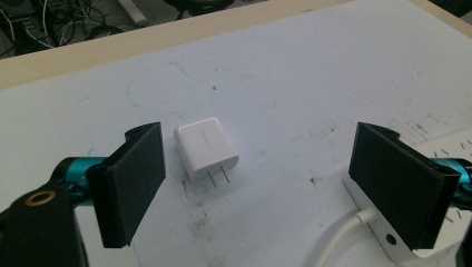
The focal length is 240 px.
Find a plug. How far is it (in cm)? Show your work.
Location: (207, 148)
Opposite edges: (183, 162), (231, 143)
Span in pixels = sqrt((231 - 183)^2 + (162 - 143)^2) = 52 px
Actual span: about 4.6 cm
Depth = focal length * actual span / span in pixels = 240 * 4.6 / 52 = 21.2 cm
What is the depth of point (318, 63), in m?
0.352
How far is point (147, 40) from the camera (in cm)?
34.1
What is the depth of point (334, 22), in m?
0.424
